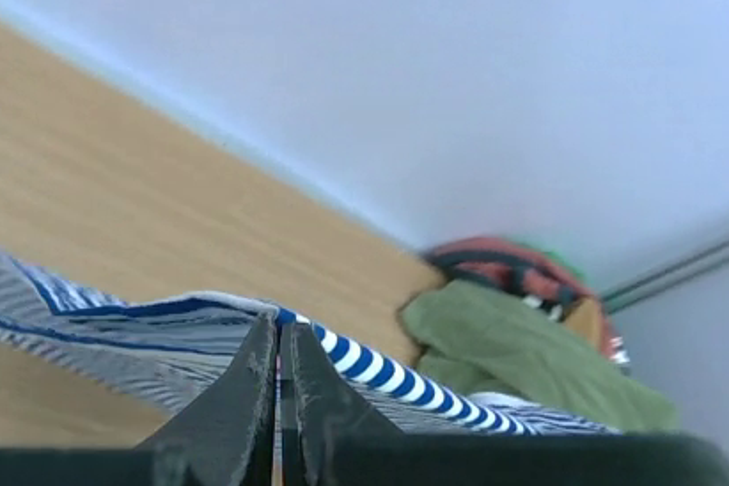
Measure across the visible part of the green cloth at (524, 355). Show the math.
Real span: about 31.2 cm
Opposite edges: (401, 317), (669, 401)
Span in the image = sqrt((669 - 401)^2 + (401 - 317)^2) = 281 px
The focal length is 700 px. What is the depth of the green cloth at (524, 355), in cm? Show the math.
Depth = focal length * real span / span in the image = 700 * 31.2 / 281 = 77.7 cm
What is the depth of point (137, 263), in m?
0.61
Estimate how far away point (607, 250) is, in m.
0.98
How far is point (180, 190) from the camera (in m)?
0.69
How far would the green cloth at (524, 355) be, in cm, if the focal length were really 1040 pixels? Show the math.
Depth = focal length * real span / span in the image = 1040 * 31.2 / 281 = 115.5 cm
